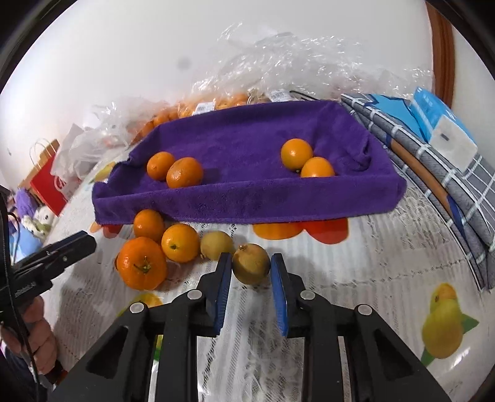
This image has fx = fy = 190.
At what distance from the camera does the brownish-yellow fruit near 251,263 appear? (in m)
0.107 metres.
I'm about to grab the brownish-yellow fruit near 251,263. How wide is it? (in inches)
0.9 inches.
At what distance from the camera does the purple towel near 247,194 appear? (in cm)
14.7 centimetres.
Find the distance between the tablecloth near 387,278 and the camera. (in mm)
109 millimetres.
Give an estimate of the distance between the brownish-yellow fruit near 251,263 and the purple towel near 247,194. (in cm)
5.8 centimetres.
